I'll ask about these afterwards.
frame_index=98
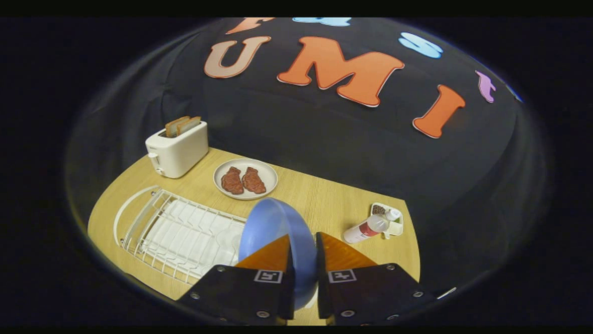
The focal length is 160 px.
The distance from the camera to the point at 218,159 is 53.3 cm.
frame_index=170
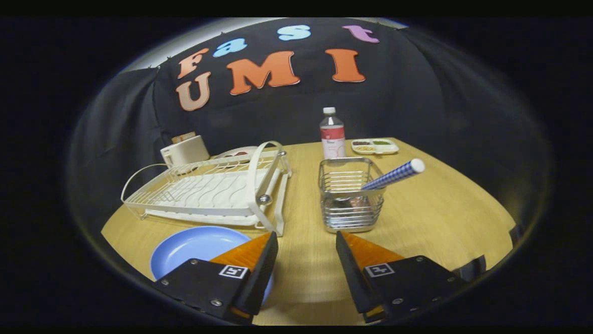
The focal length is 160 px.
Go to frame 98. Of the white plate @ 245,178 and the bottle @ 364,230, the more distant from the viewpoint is the white plate.
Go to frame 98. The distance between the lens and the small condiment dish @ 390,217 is 30.3 cm.
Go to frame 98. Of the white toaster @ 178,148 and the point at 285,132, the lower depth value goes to the white toaster @ 178,148.
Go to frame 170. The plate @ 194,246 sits 20.1 cm from the camera.
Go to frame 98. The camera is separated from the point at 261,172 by 52.9 cm.
